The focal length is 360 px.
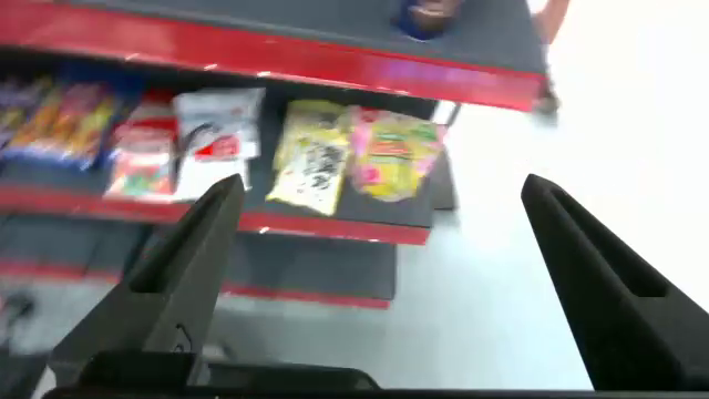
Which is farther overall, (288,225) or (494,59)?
(288,225)

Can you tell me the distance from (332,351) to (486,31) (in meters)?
1.00

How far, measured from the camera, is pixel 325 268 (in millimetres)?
1135

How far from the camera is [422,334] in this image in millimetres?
1179

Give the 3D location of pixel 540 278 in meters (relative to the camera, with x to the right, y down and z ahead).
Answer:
(0.668, 0.282, 1.323)

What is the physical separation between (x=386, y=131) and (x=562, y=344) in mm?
1050

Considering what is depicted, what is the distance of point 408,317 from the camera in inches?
47.02

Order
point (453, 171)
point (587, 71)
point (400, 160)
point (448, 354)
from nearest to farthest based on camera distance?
point (400, 160) → point (448, 354) → point (453, 171) → point (587, 71)

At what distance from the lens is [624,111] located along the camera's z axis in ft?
5.88

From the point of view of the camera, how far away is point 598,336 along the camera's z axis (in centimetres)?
8.8

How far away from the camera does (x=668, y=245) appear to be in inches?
58.95

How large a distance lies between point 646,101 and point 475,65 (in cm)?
201.7

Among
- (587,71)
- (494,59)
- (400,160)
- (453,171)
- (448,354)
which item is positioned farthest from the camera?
(587,71)

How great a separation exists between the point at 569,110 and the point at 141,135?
180.5 centimetres

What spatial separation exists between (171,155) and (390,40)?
54.6 centimetres

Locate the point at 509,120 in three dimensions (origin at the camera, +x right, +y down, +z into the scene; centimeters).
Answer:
(70.1, -36.7, 166.7)

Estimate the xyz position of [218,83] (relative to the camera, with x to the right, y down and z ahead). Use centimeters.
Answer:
(-31.2, -26.8, 83.5)

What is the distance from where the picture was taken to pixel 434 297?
123.4 centimetres

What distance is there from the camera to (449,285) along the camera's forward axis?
1259 mm

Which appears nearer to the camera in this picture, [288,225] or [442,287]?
[288,225]

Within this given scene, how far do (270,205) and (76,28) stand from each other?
17.19 inches

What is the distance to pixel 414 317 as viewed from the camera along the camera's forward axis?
1197 mm

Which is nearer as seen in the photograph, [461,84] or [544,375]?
[461,84]
